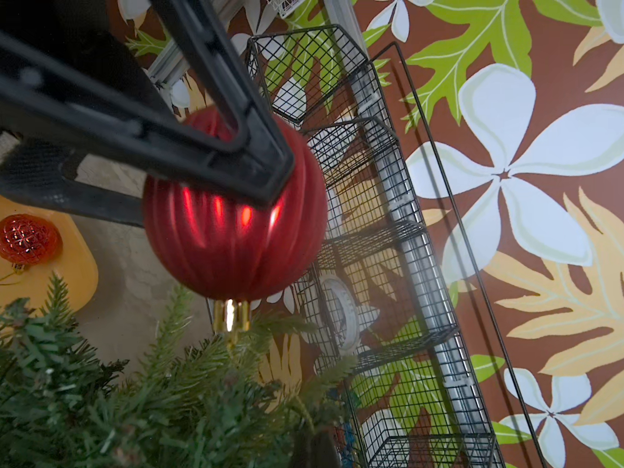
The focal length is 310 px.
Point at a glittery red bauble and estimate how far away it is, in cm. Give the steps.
Location: (236, 250)
Edge pixels: (159, 258), (324, 185)
Apparent size = √((324 − 159)² + (258 − 185)²) = 180 px
Real size ≈ 5.1 cm
Depth = focal length × real size ÷ apparent size = 310 × 5.1 ÷ 180 = 8.8 cm
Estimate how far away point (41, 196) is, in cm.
10.4
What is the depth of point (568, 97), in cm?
31.3
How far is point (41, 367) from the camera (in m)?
0.111
